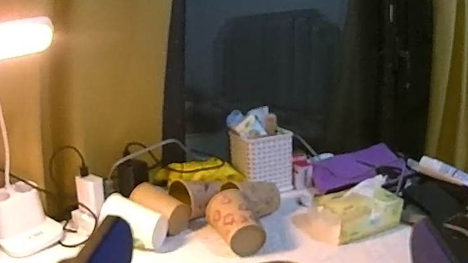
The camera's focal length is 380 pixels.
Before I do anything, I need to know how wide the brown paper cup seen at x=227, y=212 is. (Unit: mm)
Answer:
55
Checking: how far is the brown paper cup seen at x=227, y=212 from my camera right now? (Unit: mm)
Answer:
511
